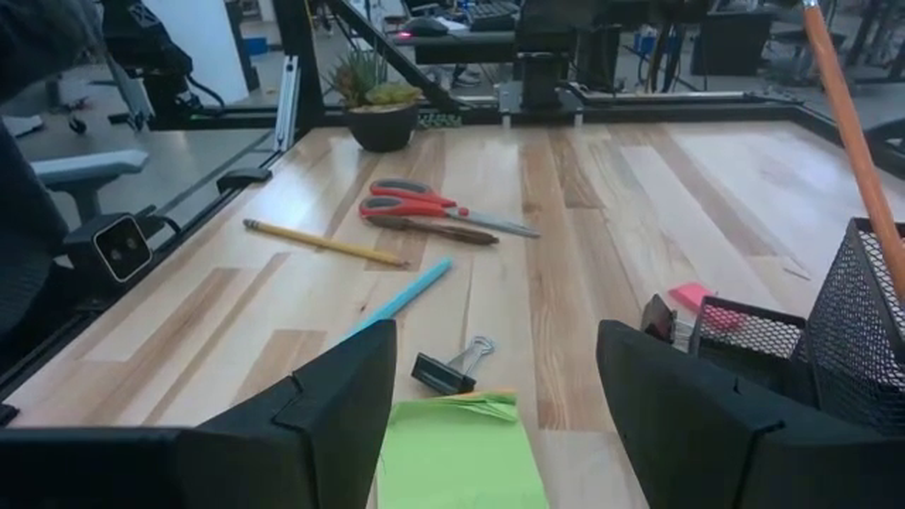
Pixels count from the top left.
Sweeping left in the camera image, does the gripper travel toward or away from the scissors seen at (403, 197)?
toward
Cutting away the image from the top down, is the scissors seen at (403, 197) gone before the binder clip seen at (434, 373)?
yes
Moving the scissors seen at (403, 197) and the binder clip seen at (434, 373) only sideways so that one eclipses the other as seen from the camera, which gets eclipsed, the scissors seen at (403, 197) or the binder clip seen at (434, 373)?
the scissors
Does the binder clip seen at (434, 373) fail to be nearer the camera than the scissors seen at (403, 197)?
no
If the robot's rightward approach in the camera view was meant to end in line with the scissors seen at (403, 197), which error did it make, overshot or stopped short?
overshot
